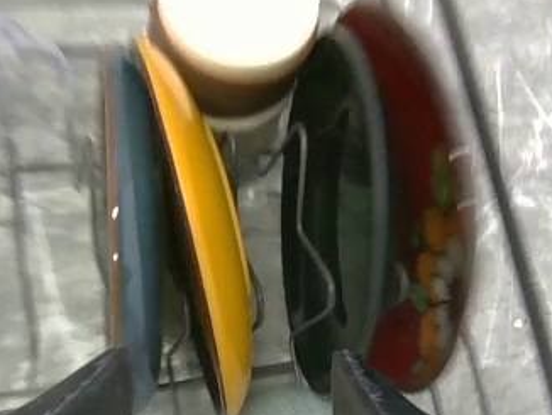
Prompt: How far is it, along the gripper's heading, from the fingertips to the yellow plate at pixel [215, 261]?
Response: 52mm

Prompt: How far should I advance the hand so its fingertips are level with the dish rack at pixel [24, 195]?
Response: 159mm

Prompt: Which way to the dish rack from the tool tip, left or right?
Response: left

